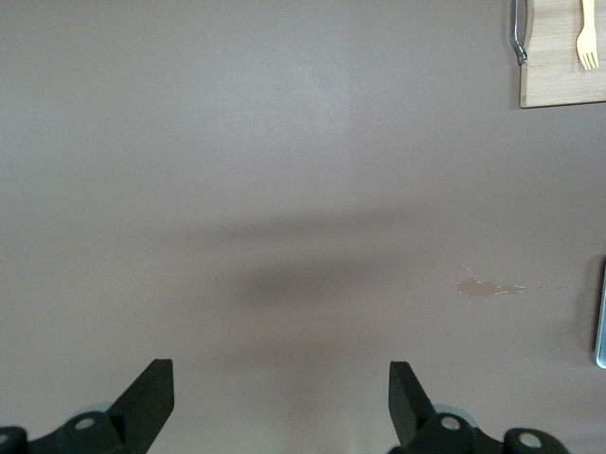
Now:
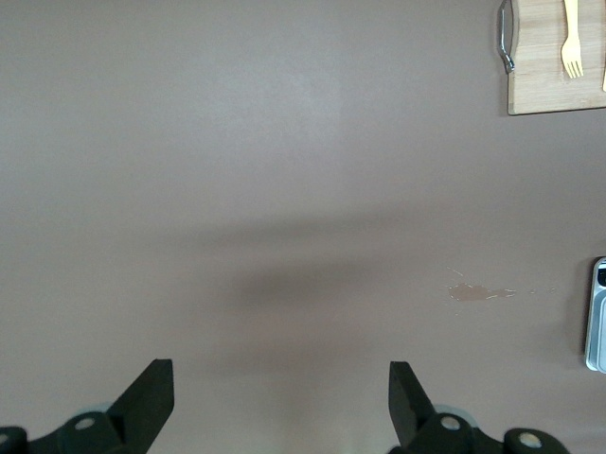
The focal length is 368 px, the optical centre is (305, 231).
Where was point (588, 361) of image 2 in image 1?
[598, 359]
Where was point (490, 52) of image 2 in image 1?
[503, 44]
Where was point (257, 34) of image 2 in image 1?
[265, 25]
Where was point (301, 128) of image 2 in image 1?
[309, 120]
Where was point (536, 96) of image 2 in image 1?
[549, 89]
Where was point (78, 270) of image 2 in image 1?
[85, 262]
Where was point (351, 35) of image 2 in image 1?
[361, 26]
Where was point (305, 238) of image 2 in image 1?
[312, 232]
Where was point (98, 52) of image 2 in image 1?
[105, 43]
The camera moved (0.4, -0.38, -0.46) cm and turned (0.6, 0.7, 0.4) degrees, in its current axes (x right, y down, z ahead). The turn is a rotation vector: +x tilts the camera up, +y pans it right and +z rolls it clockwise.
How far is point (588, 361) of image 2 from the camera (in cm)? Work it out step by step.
In image 1: (598, 359)
Lens distortion: small
Without the rotation = (598, 359) rotated by (-0.6, -0.7, -0.4) degrees = (593, 360)
Shift in x = 593 - 588 = 5 px, too small to triangulate
Depth: about 62.3 cm
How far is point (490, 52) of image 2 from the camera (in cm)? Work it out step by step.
In image 1: (503, 44)
Lens distortion: small
Without the rotation = (503, 44) rotated by (-0.6, -0.7, -0.4) degrees = (495, 49)
Shift in x = 495 - 490 = 5 px, too small to triangulate
Depth: about 52.6 cm
